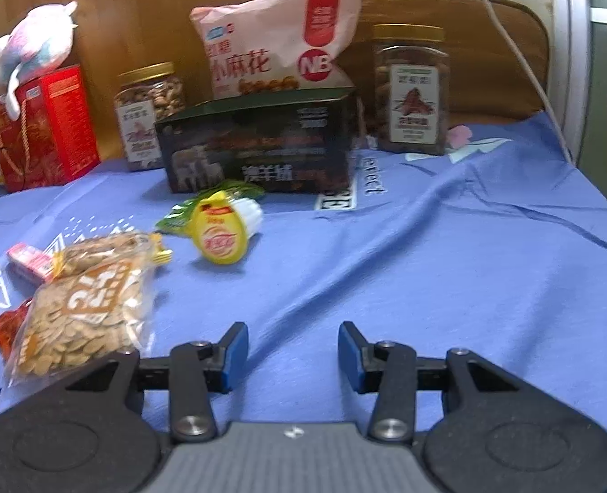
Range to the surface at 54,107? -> 38.7 centimetres, roughly.
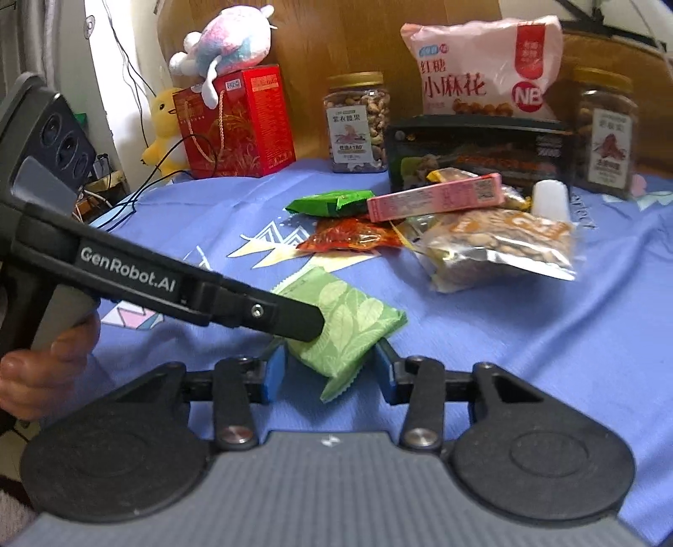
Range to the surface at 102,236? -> 7.3 centimetres, roughly.
